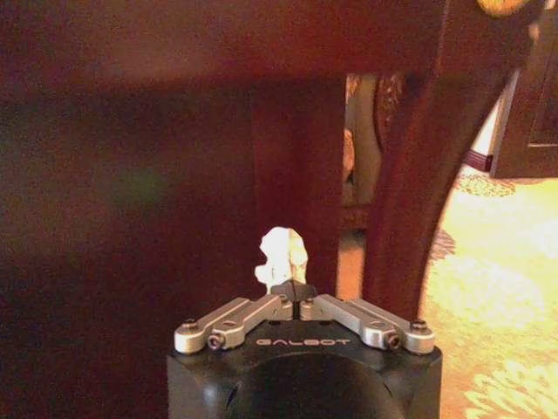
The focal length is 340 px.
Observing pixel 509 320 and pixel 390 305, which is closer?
pixel 390 305

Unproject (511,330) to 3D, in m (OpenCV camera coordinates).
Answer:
(0.608, 0.306, 0.869)

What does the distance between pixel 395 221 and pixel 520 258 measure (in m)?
1.073

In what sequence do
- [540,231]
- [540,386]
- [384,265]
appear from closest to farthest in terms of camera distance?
[384,265] < [540,386] < [540,231]

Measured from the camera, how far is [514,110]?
1637mm

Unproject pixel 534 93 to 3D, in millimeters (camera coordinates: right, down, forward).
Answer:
(1218, -553, 1592)

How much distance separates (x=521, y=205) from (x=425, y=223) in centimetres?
147.2

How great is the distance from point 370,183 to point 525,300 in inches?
21.91

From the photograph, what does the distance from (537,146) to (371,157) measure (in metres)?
1.163

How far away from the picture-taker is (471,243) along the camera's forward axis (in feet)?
4.068

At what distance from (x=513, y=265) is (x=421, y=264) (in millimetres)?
963

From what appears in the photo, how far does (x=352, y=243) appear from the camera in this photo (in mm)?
1261

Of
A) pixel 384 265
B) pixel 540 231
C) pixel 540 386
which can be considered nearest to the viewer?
pixel 384 265

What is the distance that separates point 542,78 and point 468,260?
41.33 inches

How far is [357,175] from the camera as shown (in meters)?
1.137

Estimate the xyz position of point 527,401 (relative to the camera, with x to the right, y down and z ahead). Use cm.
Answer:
(52.0, 39.2, 69.7)

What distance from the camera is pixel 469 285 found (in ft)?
3.393

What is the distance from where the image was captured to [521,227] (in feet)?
4.369

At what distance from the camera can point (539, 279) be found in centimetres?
104.1

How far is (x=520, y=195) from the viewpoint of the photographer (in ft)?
5.248

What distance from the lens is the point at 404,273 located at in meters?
0.388

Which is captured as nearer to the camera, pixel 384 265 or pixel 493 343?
pixel 384 265

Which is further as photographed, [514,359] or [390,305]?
[514,359]
